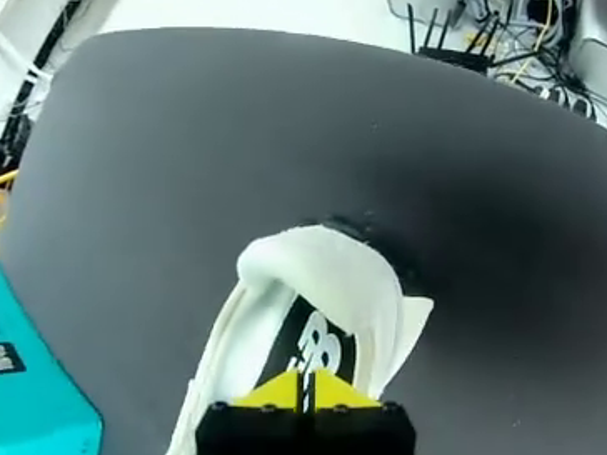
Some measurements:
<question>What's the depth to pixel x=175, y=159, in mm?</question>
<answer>288 mm</answer>
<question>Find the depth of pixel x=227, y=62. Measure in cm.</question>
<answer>28.6 cm</answer>
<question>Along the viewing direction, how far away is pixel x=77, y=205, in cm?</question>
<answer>34.0 cm</answer>
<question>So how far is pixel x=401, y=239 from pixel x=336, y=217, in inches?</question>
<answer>1.8 in</answer>
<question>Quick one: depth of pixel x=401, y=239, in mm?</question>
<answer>211 mm</answer>
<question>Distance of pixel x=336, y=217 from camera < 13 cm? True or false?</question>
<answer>false</answer>
